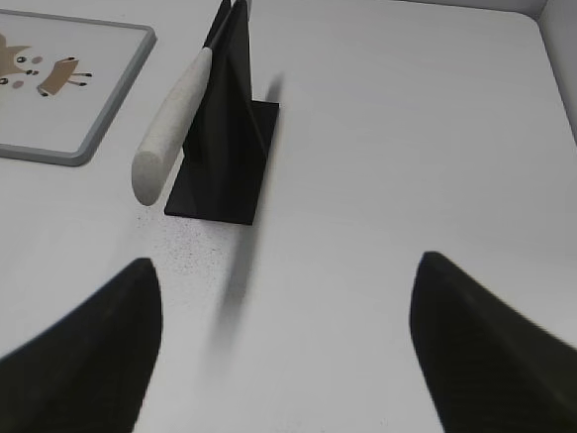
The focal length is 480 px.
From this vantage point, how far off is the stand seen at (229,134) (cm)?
Roughly 41.4 centimeters from the viewpoint.

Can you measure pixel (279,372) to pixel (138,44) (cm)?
My estimate is 41.0 centimeters.

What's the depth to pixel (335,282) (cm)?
39.5 centimeters.

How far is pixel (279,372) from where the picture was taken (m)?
It's 0.353 meters away.

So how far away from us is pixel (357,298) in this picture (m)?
Its depth is about 0.388 meters.

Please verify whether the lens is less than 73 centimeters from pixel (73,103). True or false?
True

